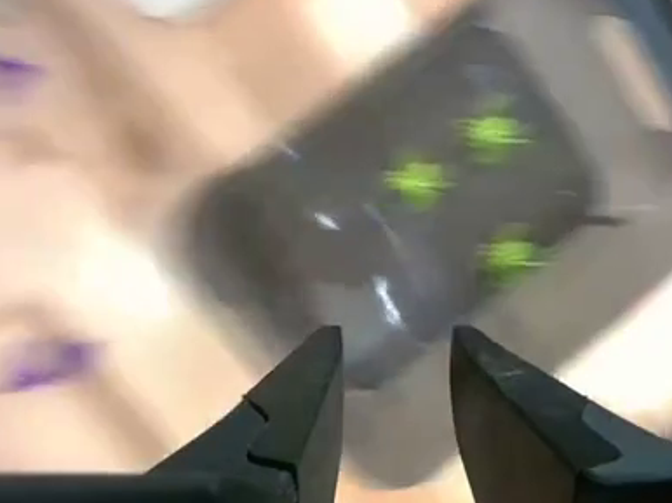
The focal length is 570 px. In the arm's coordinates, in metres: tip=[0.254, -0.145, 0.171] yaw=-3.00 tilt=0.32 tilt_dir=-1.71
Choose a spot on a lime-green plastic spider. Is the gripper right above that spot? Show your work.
Lime-green plastic spider: pixel (418, 181)
Spot straight below the gripper: (344, 281)
Offset right in the image ≈ 0.037 m
Offset up in the image ≈ 0.050 m
Image right, in the arm's axes = (cos(yaw), sin(yaw)) = (cos(-3.00), sin(-3.00)) = (-0.990, -0.141)
Image up, in the arm's axes = (-sin(yaw), cos(yaw)) = (0.141, -0.990)
Move = offset right × image right + offset up × image up = 0.037 × (-0.990, -0.141) + 0.050 × (0.141, -0.990) = (-0.030, -0.055) m
New position = tip + move = (0.254, -0.145) + (-0.030, -0.055) = (0.224, -0.200) m
Length of the move = √((-0.030)² + (-0.055)²) = 0.063 m
Lined up (within 0.02 m)? 0.063 ≥ 0.02, so no
